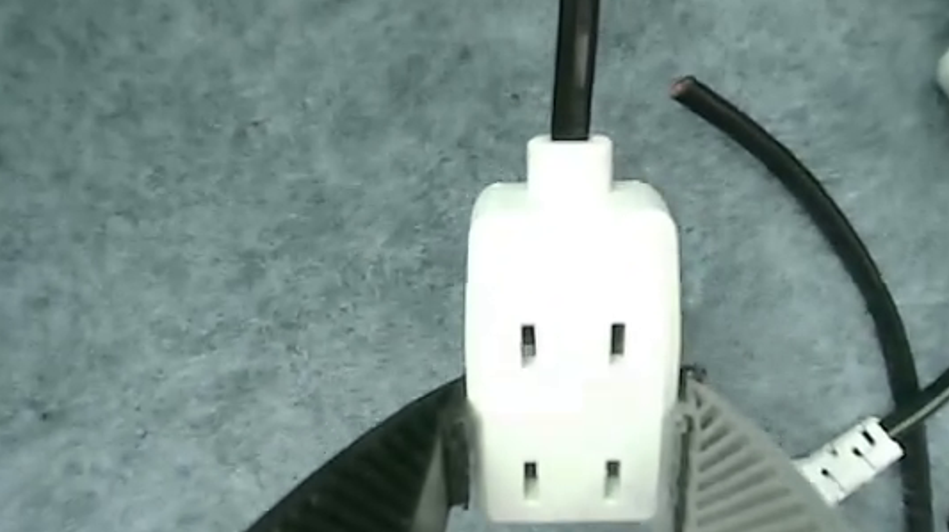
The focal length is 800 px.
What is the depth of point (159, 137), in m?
0.145
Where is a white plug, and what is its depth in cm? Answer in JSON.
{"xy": [574, 248], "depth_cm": 11.0}
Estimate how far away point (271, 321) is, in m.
0.161
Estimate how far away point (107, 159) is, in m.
0.148
